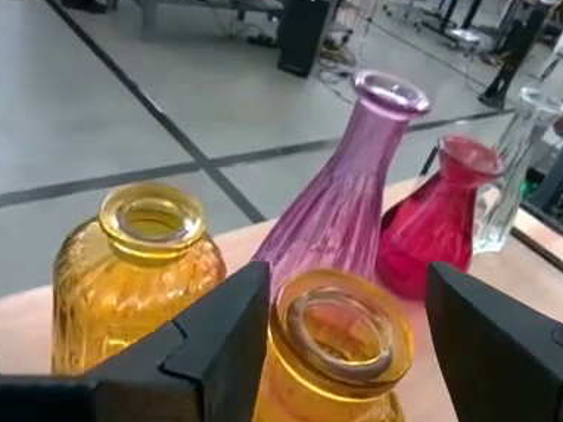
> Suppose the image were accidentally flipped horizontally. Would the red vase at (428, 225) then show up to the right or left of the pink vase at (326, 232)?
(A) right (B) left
B
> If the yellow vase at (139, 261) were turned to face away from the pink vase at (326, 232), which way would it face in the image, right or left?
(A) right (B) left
B
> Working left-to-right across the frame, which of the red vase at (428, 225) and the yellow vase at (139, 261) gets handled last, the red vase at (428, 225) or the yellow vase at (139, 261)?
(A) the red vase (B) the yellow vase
A
